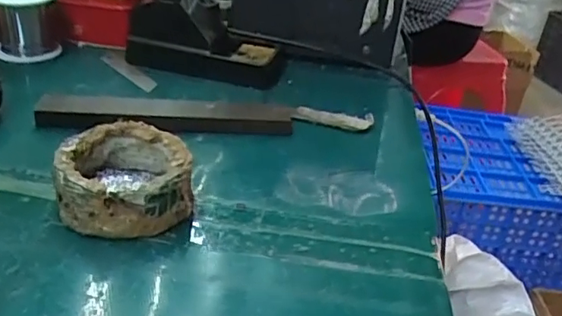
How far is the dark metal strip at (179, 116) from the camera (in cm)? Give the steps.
Opposite edges: (34, 110), (291, 120)
True size: about 22.0 cm
Size in the image = sqrt((291 - 34)^2 + (120 - 110)^2) = 257 px
Focal length: about 560 px
Depth = focal length * true size / size in the image = 560 * 22.0 / 257 = 47.9 cm
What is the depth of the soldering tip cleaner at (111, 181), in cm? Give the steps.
Opposite edges: (53, 179), (191, 179)
True size: about 9.1 cm
Size in the image = 191 - 53 = 138 px
Depth = focal length * true size / size in the image = 560 * 9.1 / 138 = 36.9 cm
